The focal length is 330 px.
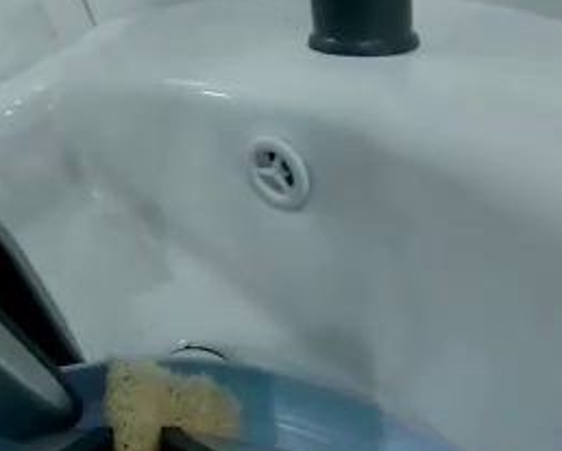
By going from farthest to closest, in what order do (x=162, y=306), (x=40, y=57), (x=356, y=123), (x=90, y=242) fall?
(x=40, y=57), (x=90, y=242), (x=162, y=306), (x=356, y=123)

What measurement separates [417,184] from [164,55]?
170mm

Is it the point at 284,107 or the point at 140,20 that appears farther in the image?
the point at 140,20

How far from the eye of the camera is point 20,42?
306 mm

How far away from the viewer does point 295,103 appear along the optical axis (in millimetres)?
125

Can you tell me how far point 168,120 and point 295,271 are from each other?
0.347 feet

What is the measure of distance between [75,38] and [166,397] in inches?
18.13

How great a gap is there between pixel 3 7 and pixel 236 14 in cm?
33.1

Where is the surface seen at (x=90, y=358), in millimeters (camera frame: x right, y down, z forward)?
(-113, 83, 169)

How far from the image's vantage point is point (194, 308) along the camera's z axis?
19.1 centimetres

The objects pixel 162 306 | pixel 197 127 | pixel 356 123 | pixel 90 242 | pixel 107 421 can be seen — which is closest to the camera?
pixel 107 421

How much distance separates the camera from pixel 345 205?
0.395 ft

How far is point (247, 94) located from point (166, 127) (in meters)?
0.06

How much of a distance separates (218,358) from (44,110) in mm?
264

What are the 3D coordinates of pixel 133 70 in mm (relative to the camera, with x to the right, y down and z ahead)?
(-85, -102, 189)

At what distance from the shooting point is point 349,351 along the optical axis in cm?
13.9

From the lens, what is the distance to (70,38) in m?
0.35

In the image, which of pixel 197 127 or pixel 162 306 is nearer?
pixel 197 127

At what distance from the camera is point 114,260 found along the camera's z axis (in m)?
0.22

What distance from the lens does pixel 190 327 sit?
0.18m

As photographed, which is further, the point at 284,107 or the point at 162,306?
the point at 162,306

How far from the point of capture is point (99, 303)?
0.645 feet

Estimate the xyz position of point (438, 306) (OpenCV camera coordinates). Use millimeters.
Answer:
(50, 23, 106)
